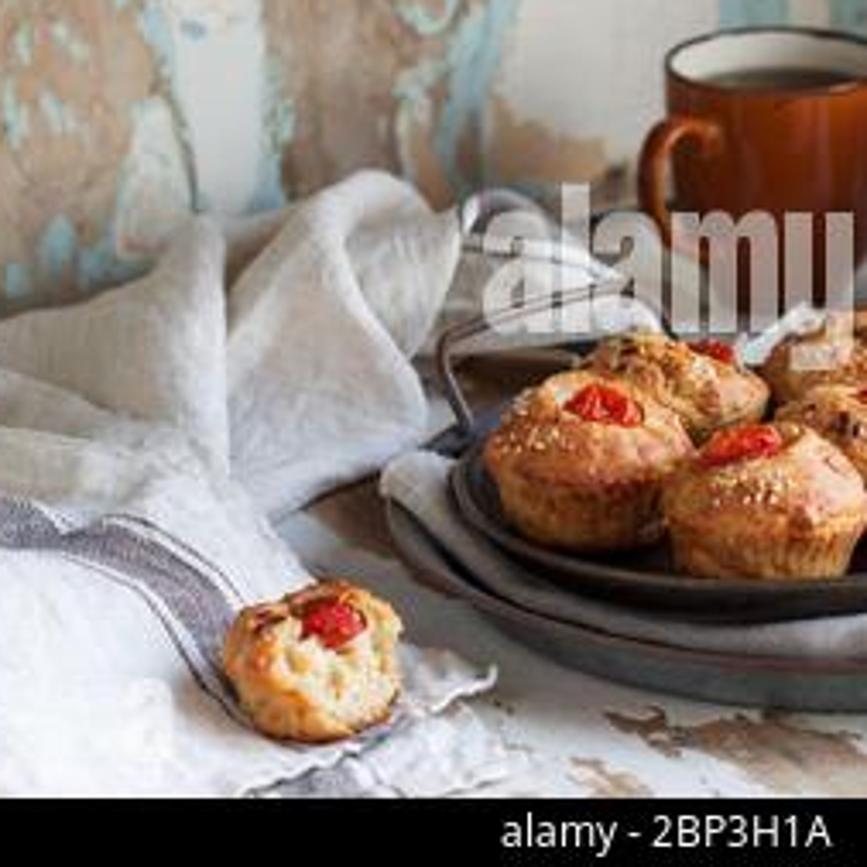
Could you tell me the width of the muffin near (587, 464)?
Answer: Somewhere near 0.07 m.
From the brown ceramic mug near (776, 152), how far is the muffin near (587, 464)?
Answer: About 0.26 m.
